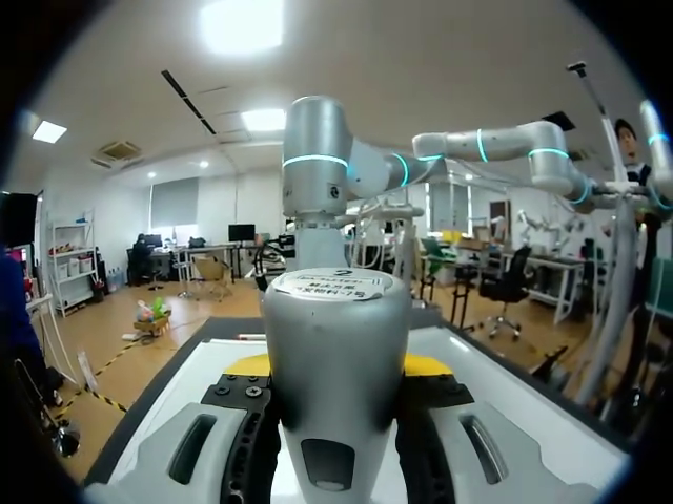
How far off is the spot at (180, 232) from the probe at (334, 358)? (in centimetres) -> 555.6
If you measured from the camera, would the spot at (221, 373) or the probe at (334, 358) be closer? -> probe at (334, 358)
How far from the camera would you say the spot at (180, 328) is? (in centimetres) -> 197.5
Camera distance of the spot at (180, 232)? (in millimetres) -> 4131
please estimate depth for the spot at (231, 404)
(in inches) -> 2.2
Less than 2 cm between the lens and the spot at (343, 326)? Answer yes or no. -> no
